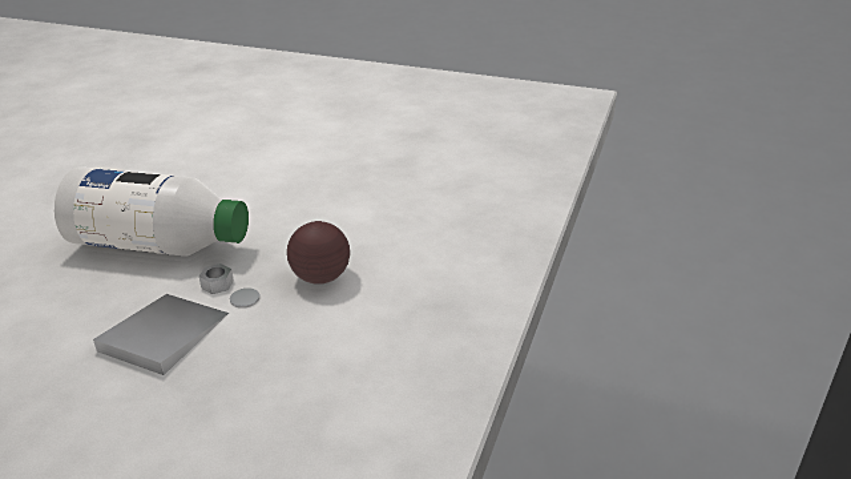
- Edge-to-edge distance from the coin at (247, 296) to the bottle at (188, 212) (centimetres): 3.7 cm
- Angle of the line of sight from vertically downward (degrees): 57 degrees
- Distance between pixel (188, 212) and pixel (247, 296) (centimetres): 7.2 cm
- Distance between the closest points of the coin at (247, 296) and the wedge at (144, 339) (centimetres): 0.7 cm
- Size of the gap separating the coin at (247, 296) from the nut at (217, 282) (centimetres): 0.6 cm
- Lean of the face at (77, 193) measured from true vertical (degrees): 51 degrees
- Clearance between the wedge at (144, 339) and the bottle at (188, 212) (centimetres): 3.2 cm
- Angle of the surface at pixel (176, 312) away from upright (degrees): 81 degrees
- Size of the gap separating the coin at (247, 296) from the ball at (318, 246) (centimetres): 2.7 cm
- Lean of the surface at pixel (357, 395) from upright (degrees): 90 degrees
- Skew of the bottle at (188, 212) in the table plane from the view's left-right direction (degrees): 11 degrees
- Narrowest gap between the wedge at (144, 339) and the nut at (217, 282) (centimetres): 1.2 cm
